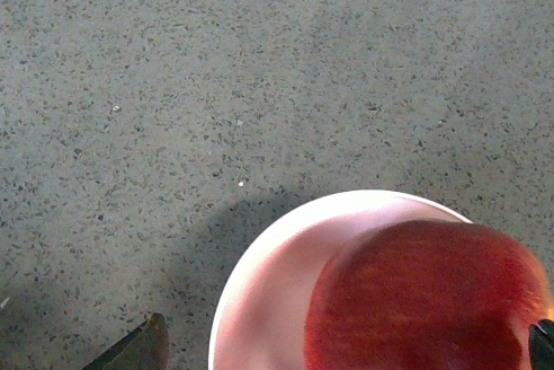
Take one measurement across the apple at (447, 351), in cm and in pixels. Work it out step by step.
Actual span ≈ 5.6 cm
Opposite edges: (304, 344), (527, 355)
Span in pixels = sqrt((527 - 304)^2 + (355 - 344)^2) = 223 px
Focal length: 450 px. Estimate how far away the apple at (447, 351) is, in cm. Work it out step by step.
Depth = focal length * actual span / span in pixels = 450 * 5.6 / 223 = 11.3 cm
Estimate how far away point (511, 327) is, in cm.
10.8
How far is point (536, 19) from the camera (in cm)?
28.8
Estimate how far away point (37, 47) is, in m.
0.222
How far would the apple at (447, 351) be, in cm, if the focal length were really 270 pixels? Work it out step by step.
Depth = focal length * actual span / span in pixels = 270 * 5.6 / 223 = 6.8 cm
